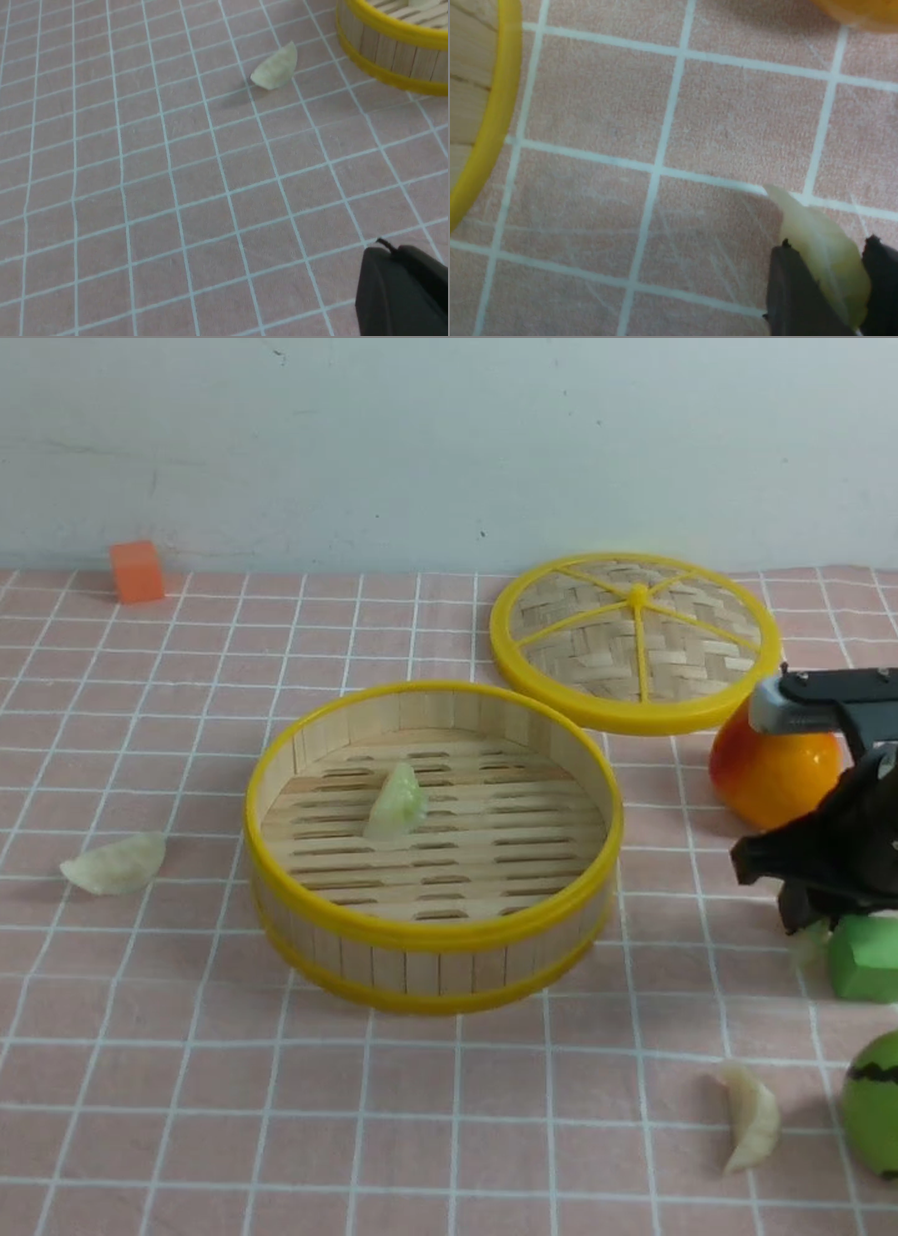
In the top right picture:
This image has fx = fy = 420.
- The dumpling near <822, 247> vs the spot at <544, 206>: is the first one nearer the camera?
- yes
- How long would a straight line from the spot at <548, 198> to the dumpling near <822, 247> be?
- About 86 millimetres, straight-line.
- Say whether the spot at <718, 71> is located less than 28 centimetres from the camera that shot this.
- yes
